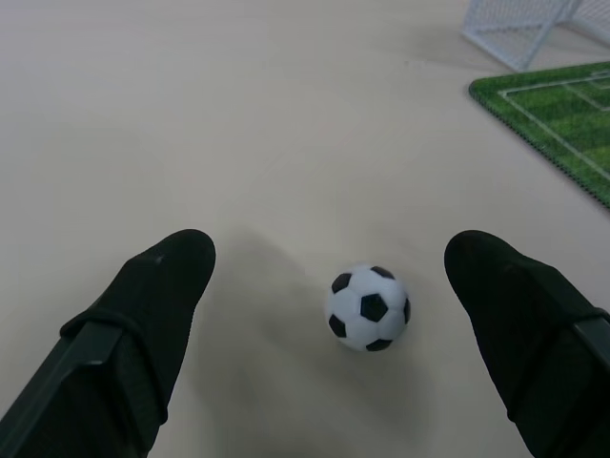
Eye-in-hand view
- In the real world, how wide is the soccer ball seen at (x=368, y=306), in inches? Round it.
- 1 in.
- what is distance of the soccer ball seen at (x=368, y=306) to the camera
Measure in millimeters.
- 100 mm.
